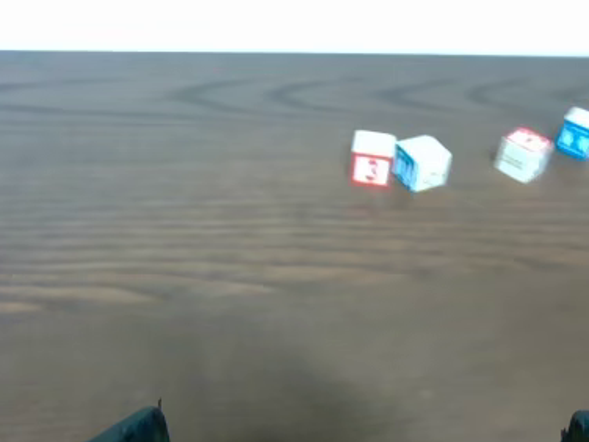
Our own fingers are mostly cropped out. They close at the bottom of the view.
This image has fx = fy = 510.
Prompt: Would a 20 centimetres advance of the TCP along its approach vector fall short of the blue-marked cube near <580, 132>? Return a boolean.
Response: true

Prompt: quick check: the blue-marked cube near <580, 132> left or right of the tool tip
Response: right

